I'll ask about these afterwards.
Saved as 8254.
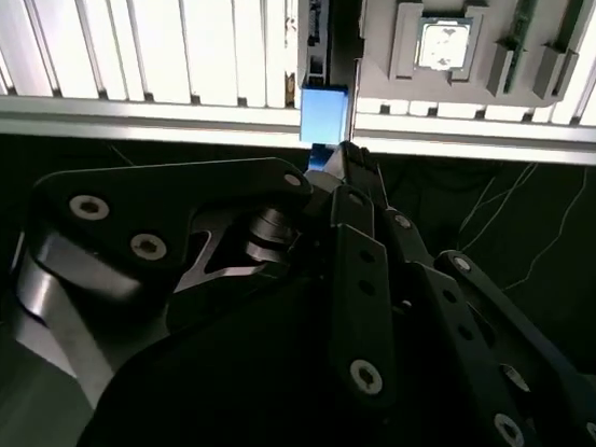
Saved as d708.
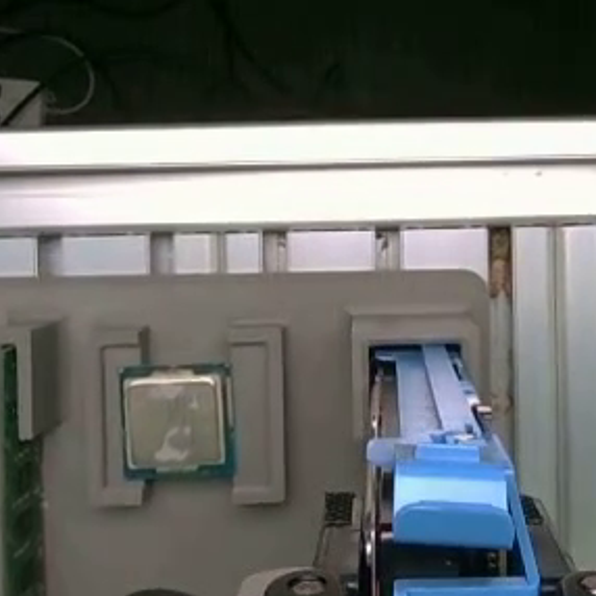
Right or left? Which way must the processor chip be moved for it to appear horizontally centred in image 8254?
left
